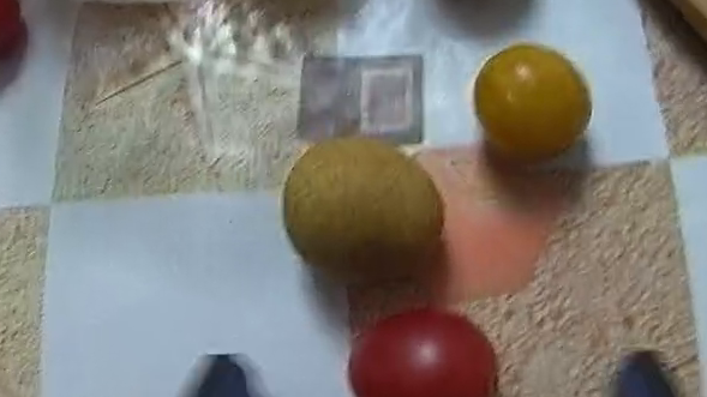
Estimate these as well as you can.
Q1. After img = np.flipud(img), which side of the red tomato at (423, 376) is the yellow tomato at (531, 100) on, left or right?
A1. right

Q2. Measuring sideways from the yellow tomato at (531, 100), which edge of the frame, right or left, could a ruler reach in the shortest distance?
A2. right

